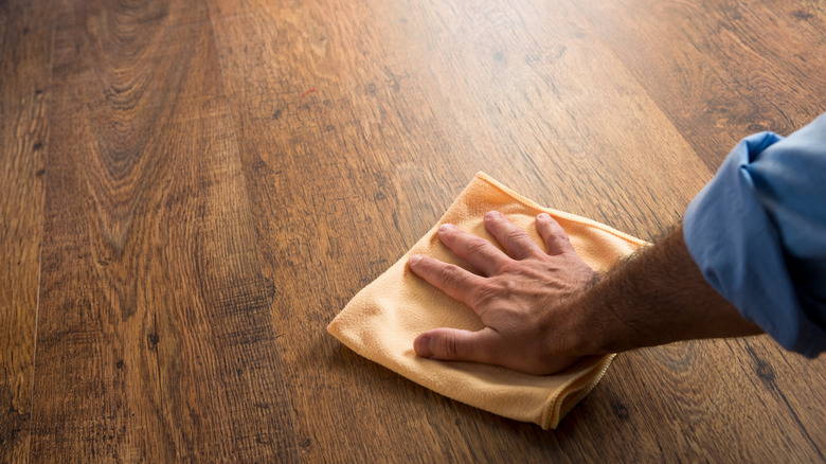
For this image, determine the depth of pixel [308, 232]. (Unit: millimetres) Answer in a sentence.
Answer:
Pixel [308, 232] lies at roughly 878 millimetres from the camera.
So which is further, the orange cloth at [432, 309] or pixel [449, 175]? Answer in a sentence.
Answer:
Between the orange cloth at [432, 309] and pixel [449, 175], the more distant from the lens is pixel [449, 175].
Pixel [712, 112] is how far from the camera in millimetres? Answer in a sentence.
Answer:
Pixel [712, 112] lies at roughly 946 millimetres from the camera.
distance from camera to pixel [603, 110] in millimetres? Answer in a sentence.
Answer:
Seen from the camera, pixel [603, 110] lies at a depth of 966 millimetres.
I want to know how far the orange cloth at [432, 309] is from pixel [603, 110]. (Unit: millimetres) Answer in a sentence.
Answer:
The real-world distance between the orange cloth at [432, 309] and pixel [603, 110] is approximately 327 millimetres.
